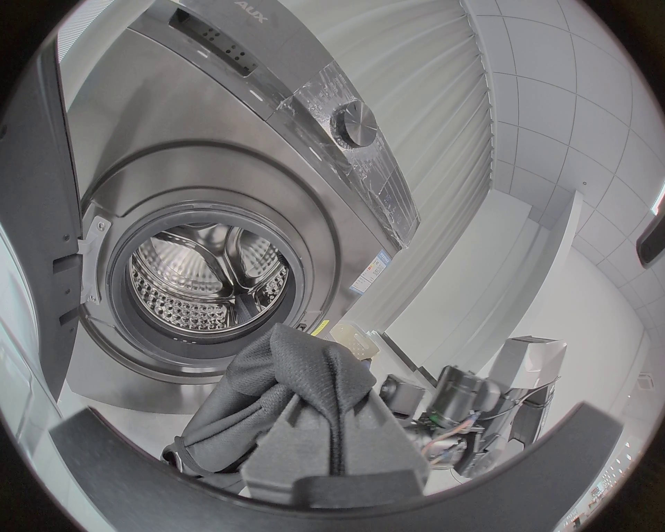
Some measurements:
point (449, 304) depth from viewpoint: 2.028 meters.
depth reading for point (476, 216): 2.090 meters.
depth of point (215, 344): 0.330 meters.
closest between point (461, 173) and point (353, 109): Point (353, 109).
